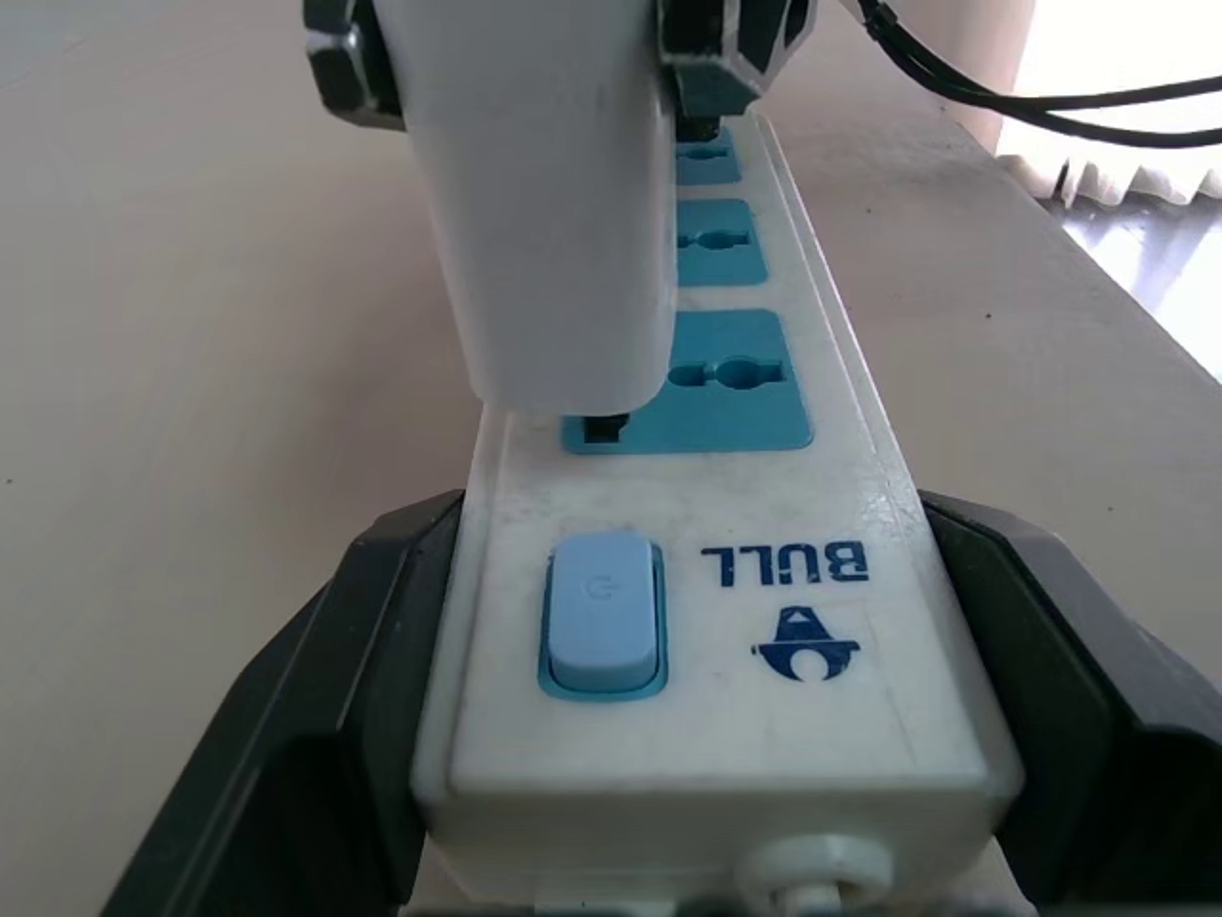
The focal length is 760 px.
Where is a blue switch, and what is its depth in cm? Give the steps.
Position in the image: (604, 614)
Edge pixels: (545, 614), (659, 614)
Apparent span = 659 - 545 = 114 px
True span: about 1.1 cm
Distance = focal length * true span / apparent span = 760 * 1.1 / 114 = 7.3 cm
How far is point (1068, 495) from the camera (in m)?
0.14
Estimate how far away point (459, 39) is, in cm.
5.8
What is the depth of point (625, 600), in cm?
7.7
